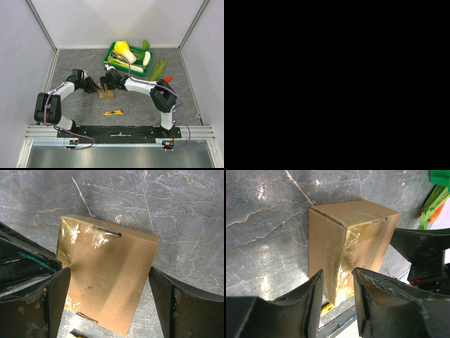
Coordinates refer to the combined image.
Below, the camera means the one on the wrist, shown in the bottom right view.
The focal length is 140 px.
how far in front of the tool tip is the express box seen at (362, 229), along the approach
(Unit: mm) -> around 23 millimeters
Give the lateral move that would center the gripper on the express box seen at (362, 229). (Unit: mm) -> right by 24 millimeters
